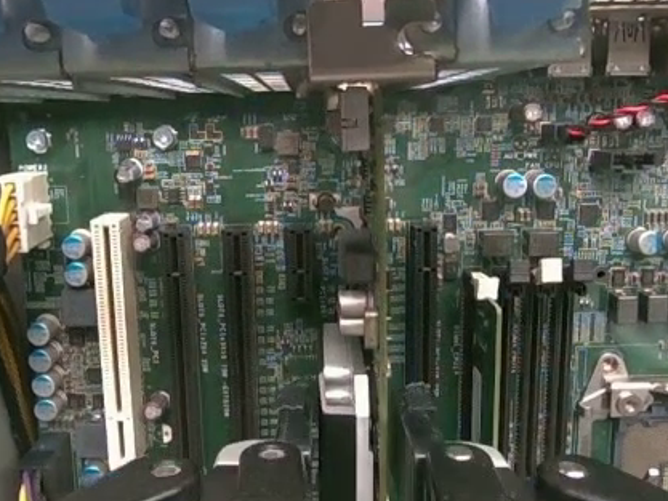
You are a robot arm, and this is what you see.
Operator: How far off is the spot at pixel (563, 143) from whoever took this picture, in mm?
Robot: 213 millimeters
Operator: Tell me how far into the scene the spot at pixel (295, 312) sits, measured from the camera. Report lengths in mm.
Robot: 222 millimeters
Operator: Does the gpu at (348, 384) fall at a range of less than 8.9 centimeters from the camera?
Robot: no
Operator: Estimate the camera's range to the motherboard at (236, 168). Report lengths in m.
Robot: 0.211 meters
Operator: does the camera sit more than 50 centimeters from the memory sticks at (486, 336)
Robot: no
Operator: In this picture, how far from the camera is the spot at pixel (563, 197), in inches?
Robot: 8.5 inches
